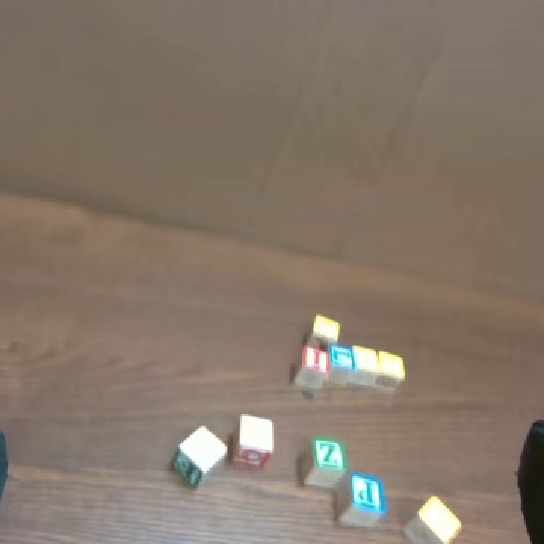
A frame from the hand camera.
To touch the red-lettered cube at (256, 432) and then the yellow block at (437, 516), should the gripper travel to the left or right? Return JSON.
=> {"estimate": "right"}
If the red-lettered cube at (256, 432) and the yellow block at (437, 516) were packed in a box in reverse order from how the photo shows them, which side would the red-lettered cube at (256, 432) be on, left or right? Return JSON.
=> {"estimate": "right"}
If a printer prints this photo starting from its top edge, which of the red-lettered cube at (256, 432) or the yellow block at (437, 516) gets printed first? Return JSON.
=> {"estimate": "the red-lettered cube"}
